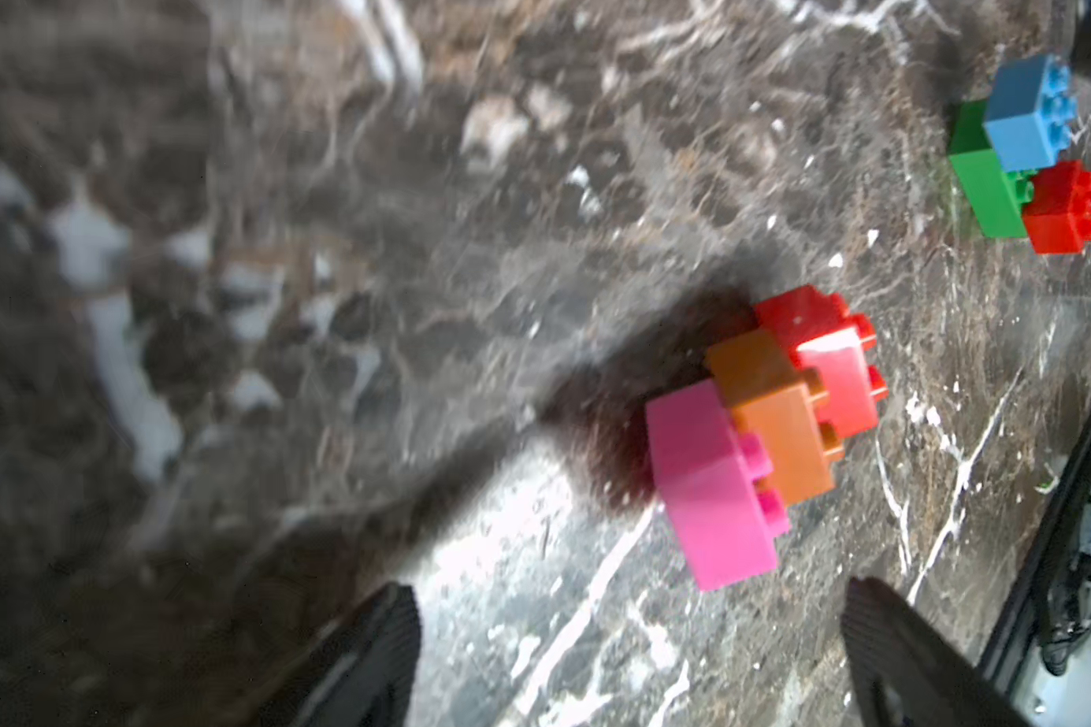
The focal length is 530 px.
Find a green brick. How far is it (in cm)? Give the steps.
Position in the image: (996, 190)
Edge pixels: (962, 105), (1022, 236)
Span in the image = sqrt((1022 - 962)^2 + (236 - 105)^2) = 144 px
Real span ≈ 7.2 cm
Distance from the camera = focal length * real span / span in the image = 530 * 7.2 / 144 = 26.5 cm
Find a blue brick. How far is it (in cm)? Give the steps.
Position in the image: (1028, 114)
Edge pixels: (1018, 60), (1040, 167)
Span in the image = sqrt((1040 - 1018)^2 + (167 - 60)^2) = 109 px
Real span ≈ 4.5 cm
Distance from the camera = focal length * real span / span in the image = 530 * 4.5 / 109 = 21.9 cm
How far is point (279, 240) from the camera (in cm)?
9.0
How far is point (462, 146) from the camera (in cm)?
10.9
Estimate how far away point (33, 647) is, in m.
0.074
